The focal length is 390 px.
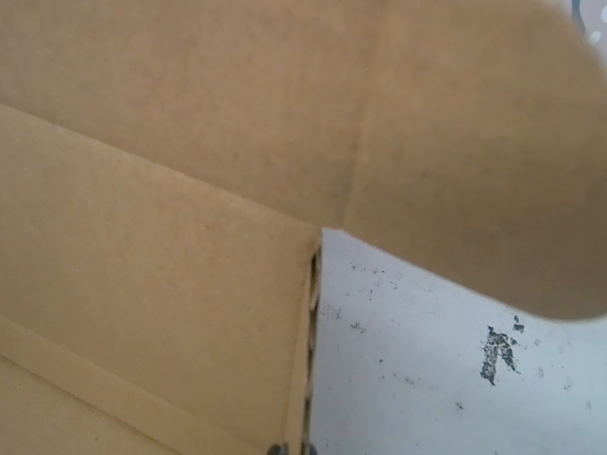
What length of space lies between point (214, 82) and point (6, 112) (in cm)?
6.8

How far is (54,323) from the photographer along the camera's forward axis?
0.628 ft

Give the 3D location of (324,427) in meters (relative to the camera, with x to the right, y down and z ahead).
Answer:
(0.013, 0.121, 0.252)

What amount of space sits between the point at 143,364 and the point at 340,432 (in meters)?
0.138

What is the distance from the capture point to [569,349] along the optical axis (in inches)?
12.27

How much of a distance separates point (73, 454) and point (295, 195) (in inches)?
9.49

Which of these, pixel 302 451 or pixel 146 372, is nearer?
pixel 302 451

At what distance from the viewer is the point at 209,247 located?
0.102 metres

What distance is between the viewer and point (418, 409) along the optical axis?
0.877 ft

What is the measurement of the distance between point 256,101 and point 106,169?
0.172 feet

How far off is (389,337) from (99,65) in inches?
10.79

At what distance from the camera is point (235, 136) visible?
0.235 ft

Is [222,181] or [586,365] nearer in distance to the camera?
[222,181]

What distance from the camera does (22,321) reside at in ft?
0.689

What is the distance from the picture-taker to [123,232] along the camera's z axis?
11.4 cm

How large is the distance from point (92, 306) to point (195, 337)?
5.1 centimetres

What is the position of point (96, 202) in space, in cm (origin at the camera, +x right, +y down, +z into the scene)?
(-5.8, -0.6, 11.0)

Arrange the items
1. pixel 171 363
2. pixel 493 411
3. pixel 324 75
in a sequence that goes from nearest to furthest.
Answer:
pixel 324 75, pixel 171 363, pixel 493 411

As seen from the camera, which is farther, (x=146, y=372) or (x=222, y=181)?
(x=146, y=372)

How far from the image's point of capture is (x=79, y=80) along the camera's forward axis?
7.9 centimetres

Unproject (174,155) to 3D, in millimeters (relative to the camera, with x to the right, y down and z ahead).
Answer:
(-27, -14, 82)

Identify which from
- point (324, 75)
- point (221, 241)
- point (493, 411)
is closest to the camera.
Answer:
point (324, 75)

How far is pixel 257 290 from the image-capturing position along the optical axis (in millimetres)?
107
